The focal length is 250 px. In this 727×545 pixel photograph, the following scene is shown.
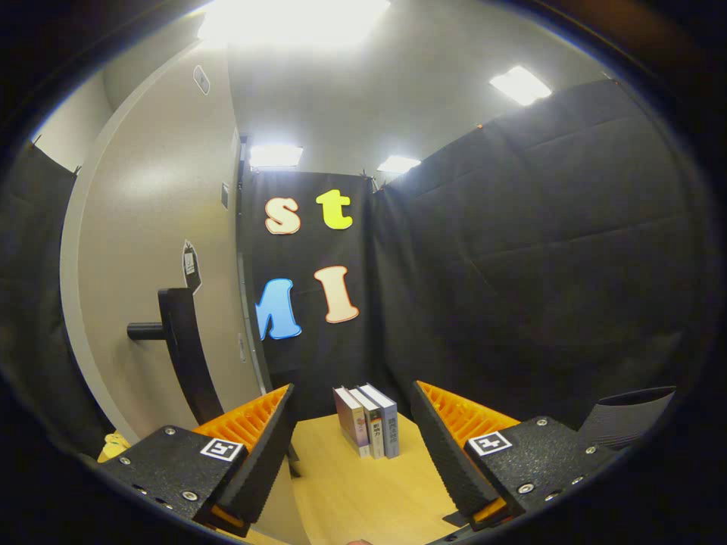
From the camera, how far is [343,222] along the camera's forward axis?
1255 millimetres

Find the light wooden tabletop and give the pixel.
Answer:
(357, 492)

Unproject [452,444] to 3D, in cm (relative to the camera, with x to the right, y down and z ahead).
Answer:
(3.6, 7.7, 7.0)

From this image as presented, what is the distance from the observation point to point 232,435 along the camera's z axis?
0.071 m

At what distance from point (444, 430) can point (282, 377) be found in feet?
3.566

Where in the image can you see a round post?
(146, 331)

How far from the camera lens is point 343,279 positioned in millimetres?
1184

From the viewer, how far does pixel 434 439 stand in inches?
3.54

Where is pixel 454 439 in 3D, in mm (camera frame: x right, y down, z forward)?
(38, 77, 74)

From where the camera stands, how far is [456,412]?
96 mm

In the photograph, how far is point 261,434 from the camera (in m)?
0.077

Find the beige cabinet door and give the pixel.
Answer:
[152, 250]

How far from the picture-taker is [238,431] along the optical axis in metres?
0.077

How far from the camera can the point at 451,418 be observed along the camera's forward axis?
0.092 meters
